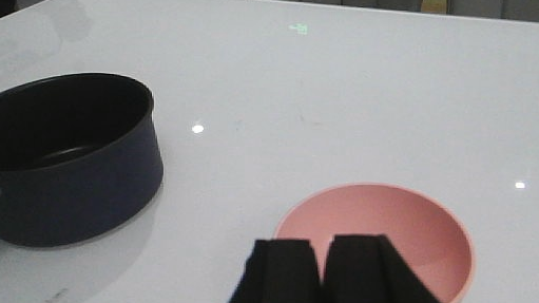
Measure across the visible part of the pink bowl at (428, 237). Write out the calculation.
Physical size ≈ 13.1 cm
Opposite edges: (290, 211), (474, 261)
Apparent size = √((474 − 290)² + (261 − 211)²) = 191 px
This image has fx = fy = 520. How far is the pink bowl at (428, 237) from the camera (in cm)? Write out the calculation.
Distance from the camera = focal length × physical size / apparent size = 520 × 13.1 / 191 = 35.7 cm
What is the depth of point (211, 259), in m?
0.423
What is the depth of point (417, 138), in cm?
56.1
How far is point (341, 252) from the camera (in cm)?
10.3
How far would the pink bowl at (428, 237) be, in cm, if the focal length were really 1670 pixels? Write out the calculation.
Distance from the camera = focal length × physical size / apparent size = 1670 × 13.1 / 191 = 114.5 cm
